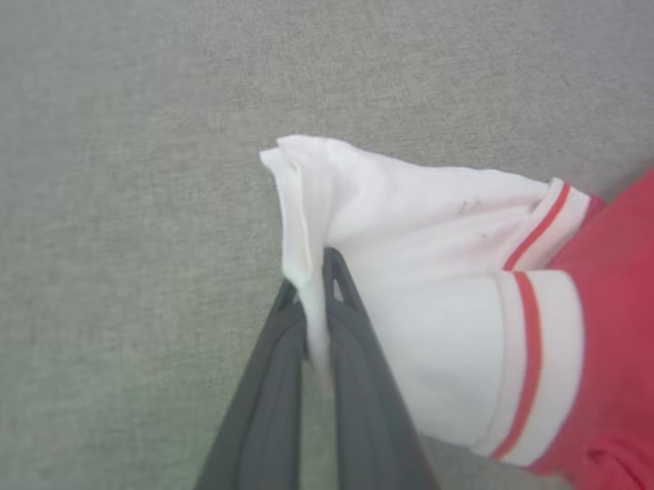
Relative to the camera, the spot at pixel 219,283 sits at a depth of 14 centimetres.
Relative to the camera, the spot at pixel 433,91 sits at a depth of 17 centimetres.
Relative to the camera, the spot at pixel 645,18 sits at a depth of 19 centimetres.
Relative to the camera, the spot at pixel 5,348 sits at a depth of 13 centimetres.
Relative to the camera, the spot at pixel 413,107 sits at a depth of 17 centimetres.
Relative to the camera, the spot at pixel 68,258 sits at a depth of 14 centimetres.
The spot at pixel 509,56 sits 18 centimetres from the camera.
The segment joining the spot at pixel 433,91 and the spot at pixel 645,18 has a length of 17 centimetres.
